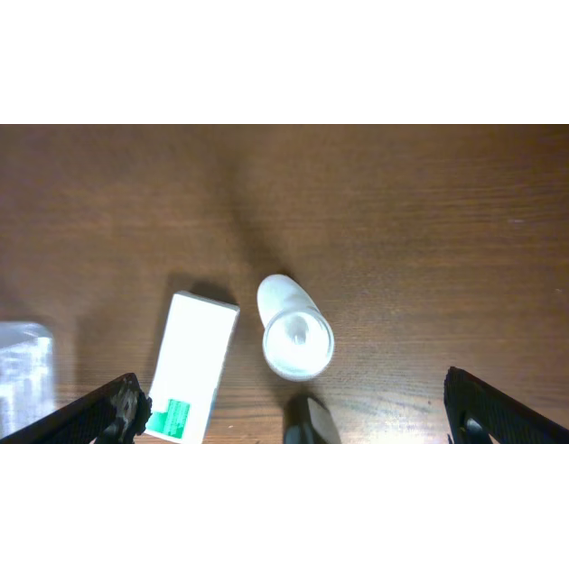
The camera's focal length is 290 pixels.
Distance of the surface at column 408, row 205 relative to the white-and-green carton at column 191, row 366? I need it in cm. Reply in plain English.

~23.3 cm

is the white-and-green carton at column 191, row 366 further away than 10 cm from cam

Yes.

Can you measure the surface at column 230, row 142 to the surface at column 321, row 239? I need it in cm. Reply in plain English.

Close to 11.8 cm.

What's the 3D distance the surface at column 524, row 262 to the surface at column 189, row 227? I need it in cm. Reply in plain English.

I get 30.1 cm.

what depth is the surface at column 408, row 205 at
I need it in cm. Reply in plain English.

The depth is 25.9 cm.

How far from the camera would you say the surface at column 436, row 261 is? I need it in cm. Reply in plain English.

Depth: 26.1 cm.

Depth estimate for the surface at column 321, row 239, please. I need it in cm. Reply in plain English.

The camera is 26.0 cm from the surface at column 321, row 239.

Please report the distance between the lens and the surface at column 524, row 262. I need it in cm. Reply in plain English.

The surface at column 524, row 262 sits about 26.1 cm away.

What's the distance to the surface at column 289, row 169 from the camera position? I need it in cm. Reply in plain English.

25.8 cm.

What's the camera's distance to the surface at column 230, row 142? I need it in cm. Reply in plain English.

It's 25.7 cm away.

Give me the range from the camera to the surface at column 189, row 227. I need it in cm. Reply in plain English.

Close to 26.0 cm.

